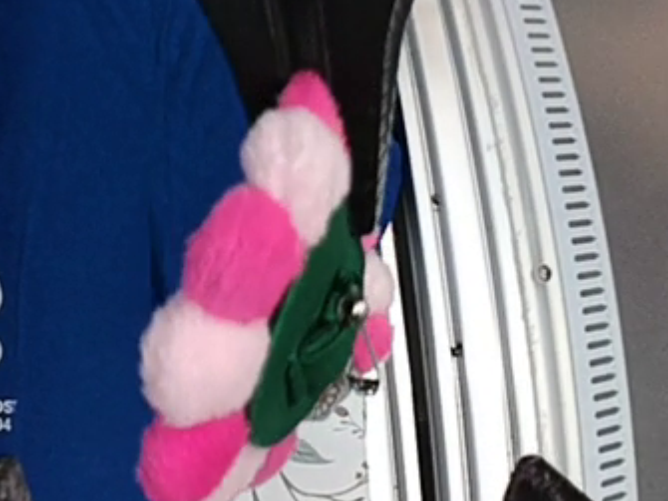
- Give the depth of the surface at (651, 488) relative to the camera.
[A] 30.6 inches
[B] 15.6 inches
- B
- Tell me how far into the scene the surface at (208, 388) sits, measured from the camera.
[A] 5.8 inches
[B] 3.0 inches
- B
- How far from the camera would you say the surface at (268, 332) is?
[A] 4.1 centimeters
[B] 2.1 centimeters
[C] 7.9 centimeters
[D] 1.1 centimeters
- C
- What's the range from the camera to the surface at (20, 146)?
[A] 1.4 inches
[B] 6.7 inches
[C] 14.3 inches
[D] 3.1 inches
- C
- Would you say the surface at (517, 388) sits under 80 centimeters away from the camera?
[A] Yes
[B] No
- A
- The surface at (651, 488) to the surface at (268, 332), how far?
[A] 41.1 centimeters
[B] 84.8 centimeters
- A
